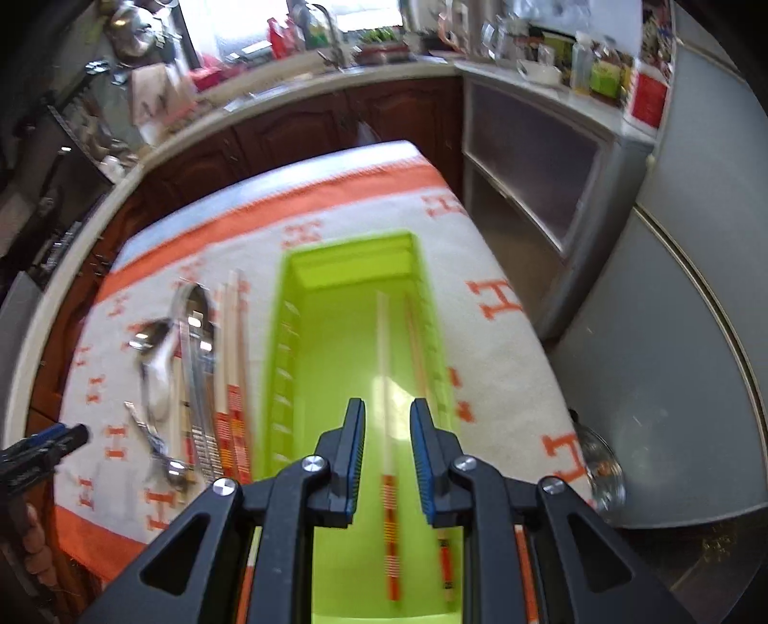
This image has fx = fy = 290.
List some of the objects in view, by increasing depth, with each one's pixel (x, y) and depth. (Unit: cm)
wooden chopstick: [445, 550]; 14.3 cm
wooden chopstick: [389, 484]; 17.5 cm
metal spoon: [176, 472]; 19.0 cm
wooden chopstick: [247, 450]; 19.4 cm
wooden chopstick: [222, 427]; 20.1 cm
wooden chopstick: [176, 443]; 20.6 cm
green plastic tray: [322, 355]; 23.4 cm
wooden chopstick: [235, 337]; 25.4 cm
metal spoon: [148, 340]; 27.5 cm

